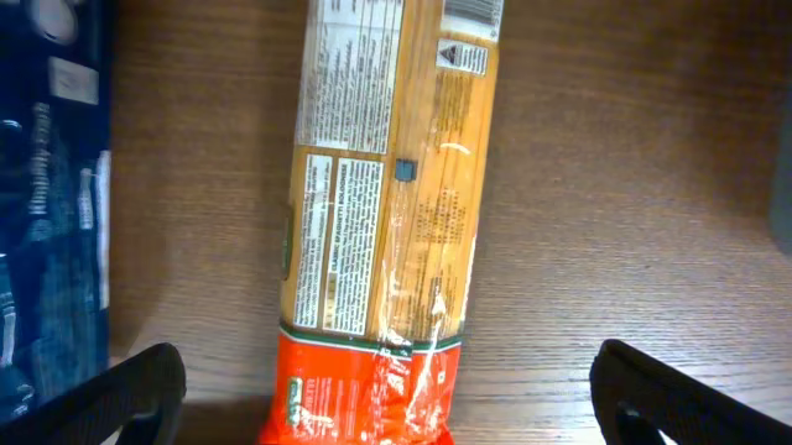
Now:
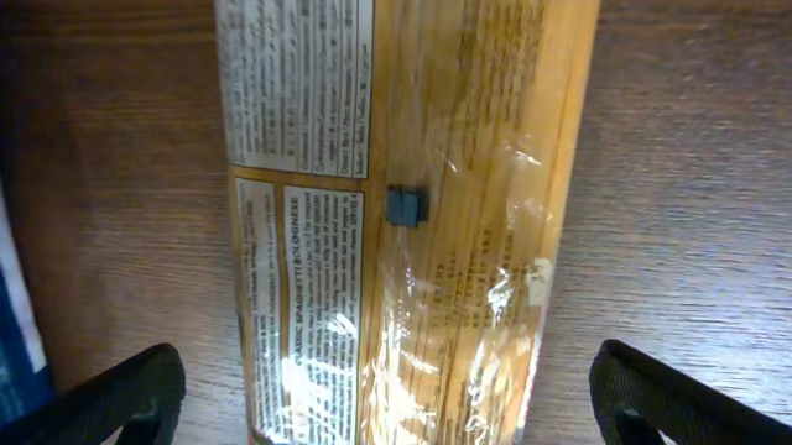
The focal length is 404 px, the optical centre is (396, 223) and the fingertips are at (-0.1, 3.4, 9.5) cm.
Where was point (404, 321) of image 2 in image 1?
[401, 236]
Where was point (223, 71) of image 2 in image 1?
[308, 95]
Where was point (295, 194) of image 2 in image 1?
[345, 162]
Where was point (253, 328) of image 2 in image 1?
[305, 248]
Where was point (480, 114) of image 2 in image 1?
[443, 125]
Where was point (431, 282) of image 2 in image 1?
[416, 214]
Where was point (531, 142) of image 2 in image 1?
[467, 143]
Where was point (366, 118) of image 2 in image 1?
[388, 123]
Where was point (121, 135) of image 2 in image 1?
[206, 135]
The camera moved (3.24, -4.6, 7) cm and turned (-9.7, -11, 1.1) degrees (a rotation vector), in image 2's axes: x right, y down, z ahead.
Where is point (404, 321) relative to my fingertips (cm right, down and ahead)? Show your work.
Same point in image 1: (401, 236)
Lens distortion: small
Without the rotation = (401, 236) rotated by (9.7, 11, -1.1) degrees = (480, 166)
Disparity in y = 166 - 321 = -155 px
Pixels from centre = 166 - 223 = -57 px
Depth = (focal length * move down - pixels from centre * move ahead) / disparity = (404 * (-4.6) - (-57) * 7) / (-155) = (-1858.4 - (-399)) / (-155) = -1459.4 / (-155) = 9.4 cm
Right of the camera = (x - centre x) * depth / focal length = (404 - 396) * 9.4 / 404 = 0.2 cm
Down from the camera = (y - centre y) * depth / focal length = (321 - 223) * 9.4 / 404 = 2.3 cm
From the fingertips = (right, down, depth) - fingertips = (0.2, 2.3, 9.4) - (-0.1, 3.4, 9.5) = (0.3, -1.1, -0.1) cm
Between the fingers? maybe
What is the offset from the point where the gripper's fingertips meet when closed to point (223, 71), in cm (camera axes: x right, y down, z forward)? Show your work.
Same point in image 1: (308, 95)
Lens distortion: small
Without the rotation = (308, 95) rotated by (9.7, 11, -1.1) degrees = (381, 20)
Disparity in x = 381 - 223 = 158 px
Pixels from centre = 381 - 396 = -15 px
Depth = (focal length * move right - pixels from centre * move ahead) / disparity = (404 * 3.24 - (-15) * 7) / 158 = (1308.96 - (-105)) / 158 = 1413.96 / 158 = 8.9 cm
Right of the camera = (x - centre x) * depth / focal length = (223 - 396) * 8.9 / 404 = -3.8 cm
Down from the camera = (y - centre y) * depth / focal length = (71 - 223) * 8.9 / 404 = -3.3 cm
From the fingertips = (right, down, depth) - fingertips = (-3.8, -3.3, 8.9) - (-0.1, 3.4, 9.5) = (-3.7, -6.7, -0.6) cm
Between the fingers? no
